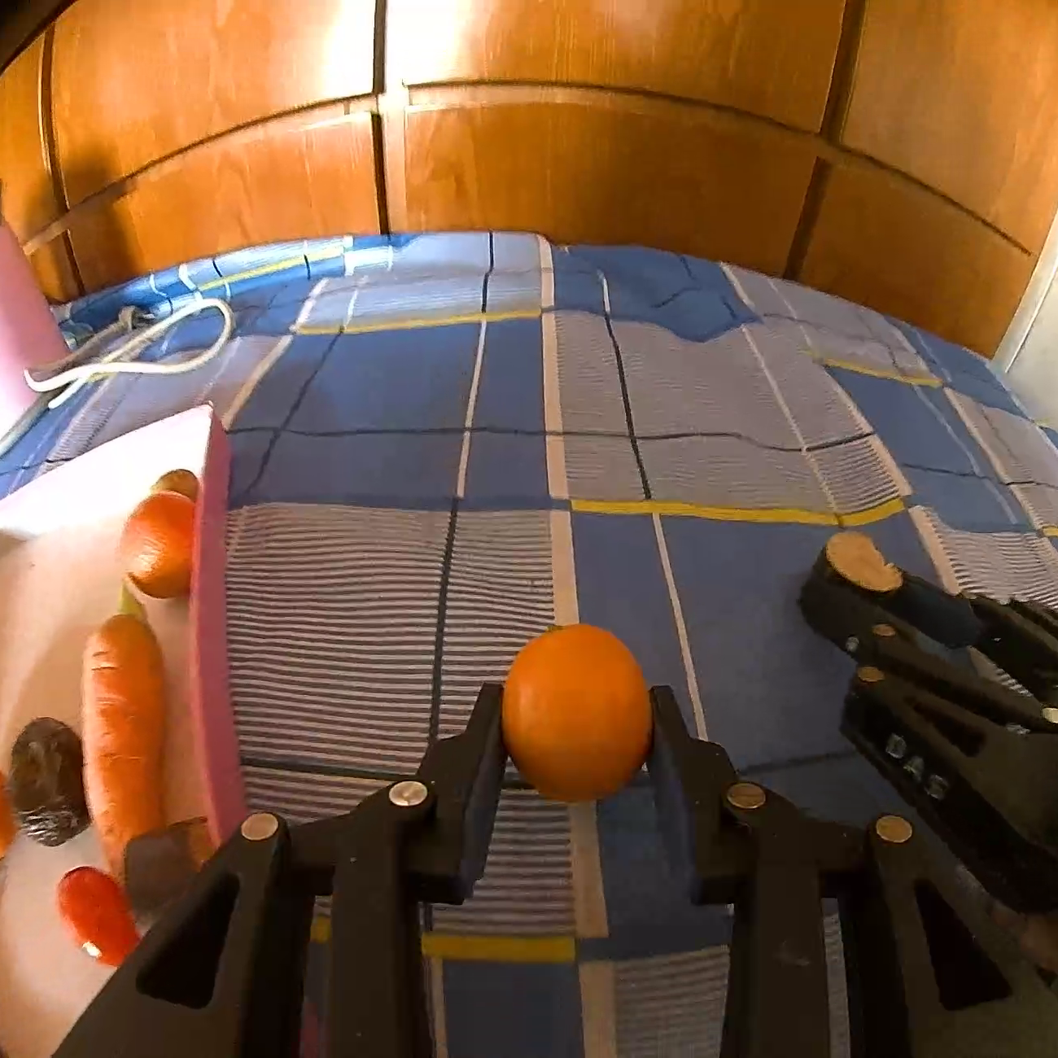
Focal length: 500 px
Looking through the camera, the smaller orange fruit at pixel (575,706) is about 99 mm away.
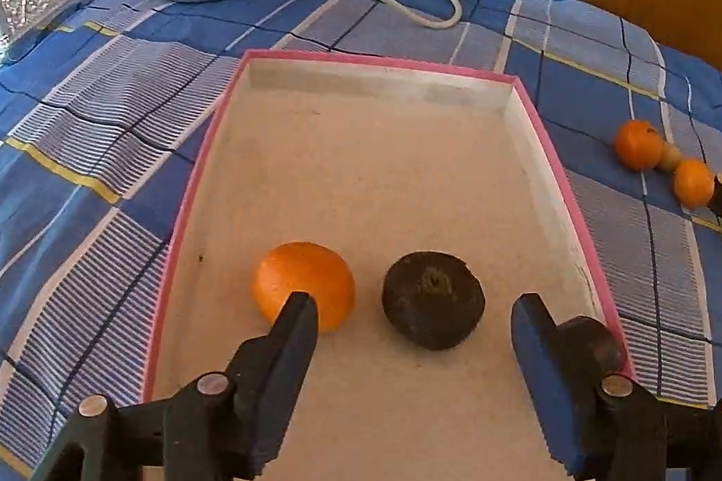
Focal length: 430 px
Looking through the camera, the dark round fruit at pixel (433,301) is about 167 mm away.
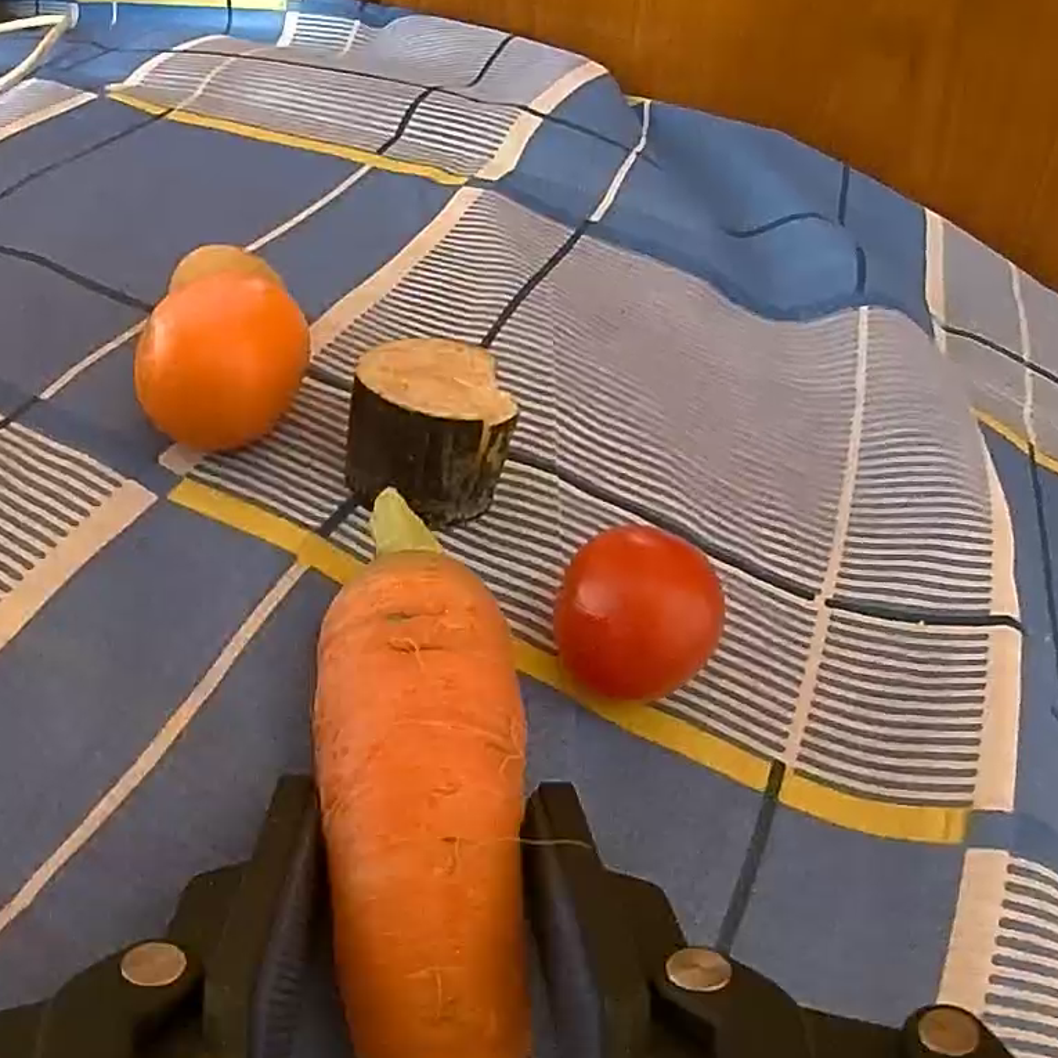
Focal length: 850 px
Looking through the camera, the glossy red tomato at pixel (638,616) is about 132 mm away.
